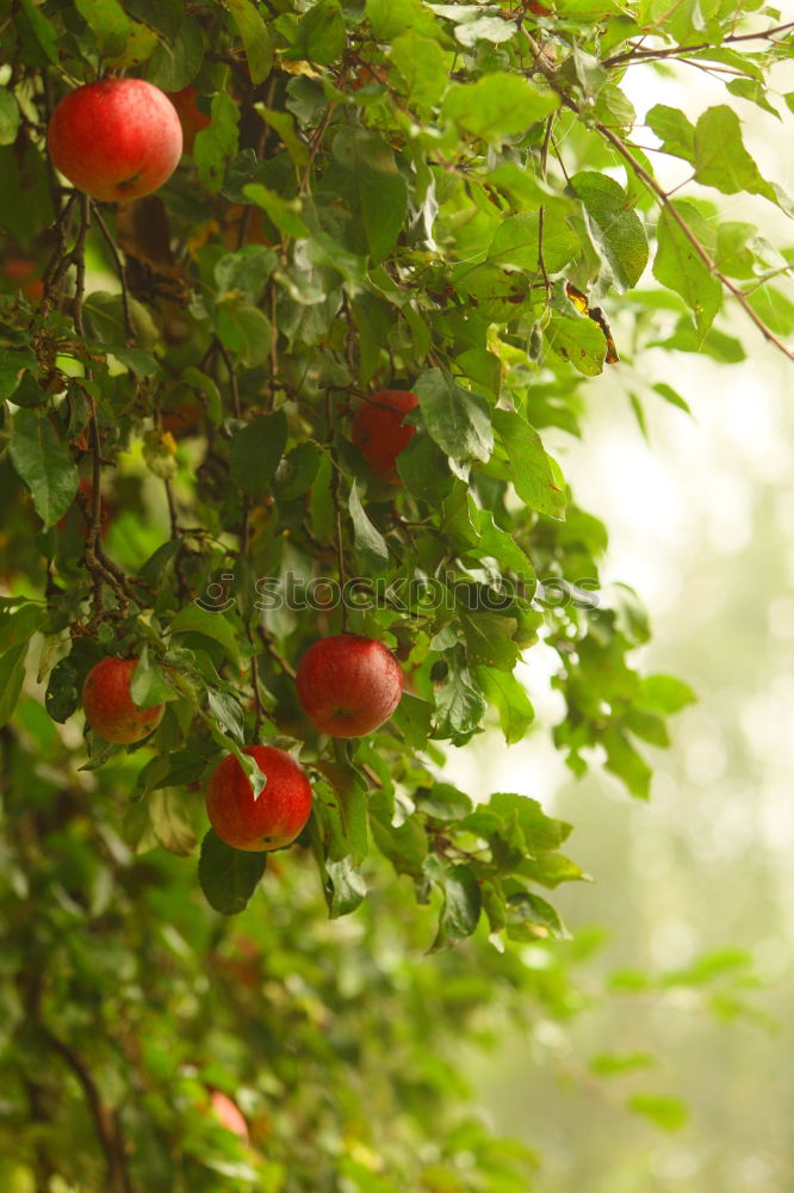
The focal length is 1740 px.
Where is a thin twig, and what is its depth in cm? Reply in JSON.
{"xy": [335, 506], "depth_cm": 104.4}
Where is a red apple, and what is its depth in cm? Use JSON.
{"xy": [116, 138], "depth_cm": 95.8}
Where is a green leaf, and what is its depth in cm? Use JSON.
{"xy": [687, 265], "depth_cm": 100.4}
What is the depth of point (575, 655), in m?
1.320
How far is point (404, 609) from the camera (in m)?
1.033
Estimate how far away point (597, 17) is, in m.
0.983
